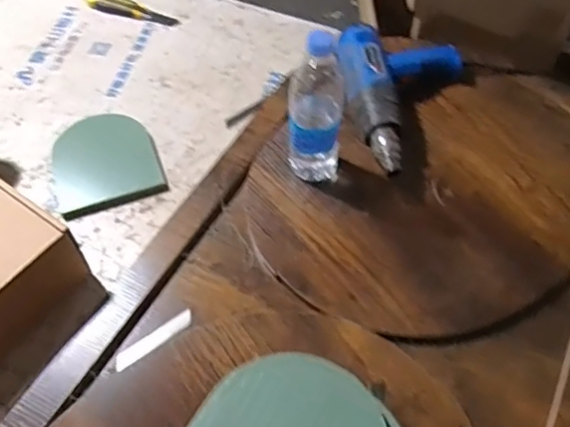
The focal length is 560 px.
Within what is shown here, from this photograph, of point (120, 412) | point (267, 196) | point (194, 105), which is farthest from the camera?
point (194, 105)

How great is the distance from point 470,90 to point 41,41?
763mm

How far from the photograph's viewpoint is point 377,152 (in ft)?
2.519

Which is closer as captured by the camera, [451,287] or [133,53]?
[451,287]

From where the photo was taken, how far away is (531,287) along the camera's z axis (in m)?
0.681

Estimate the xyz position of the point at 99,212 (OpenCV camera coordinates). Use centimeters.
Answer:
(-26.6, -0.2, 80.4)

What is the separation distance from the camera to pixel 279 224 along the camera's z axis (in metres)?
0.754

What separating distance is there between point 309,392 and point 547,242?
0.450 meters

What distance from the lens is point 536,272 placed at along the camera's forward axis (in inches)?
27.31

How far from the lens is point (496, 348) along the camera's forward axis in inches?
25.68

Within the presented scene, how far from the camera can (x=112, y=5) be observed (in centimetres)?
107.1

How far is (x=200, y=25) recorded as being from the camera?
3.454 feet

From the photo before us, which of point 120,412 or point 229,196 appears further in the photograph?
point 229,196

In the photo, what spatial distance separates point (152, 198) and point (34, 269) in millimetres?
217

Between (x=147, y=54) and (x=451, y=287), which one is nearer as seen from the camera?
(x=451, y=287)

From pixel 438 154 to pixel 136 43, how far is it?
579 mm

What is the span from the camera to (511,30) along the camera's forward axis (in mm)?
1068

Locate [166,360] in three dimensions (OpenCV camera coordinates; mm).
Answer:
(-137, 171, 654)

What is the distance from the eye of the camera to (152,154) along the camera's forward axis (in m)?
0.847

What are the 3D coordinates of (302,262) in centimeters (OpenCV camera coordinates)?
(2.2, 6.3, 71.6)

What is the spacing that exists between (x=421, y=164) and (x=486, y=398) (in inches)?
12.75

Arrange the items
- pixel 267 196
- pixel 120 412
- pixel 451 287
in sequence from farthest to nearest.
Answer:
pixel 267 196 → pixel 451 287 → pixel 120 412

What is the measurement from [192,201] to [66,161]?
0.735 ft
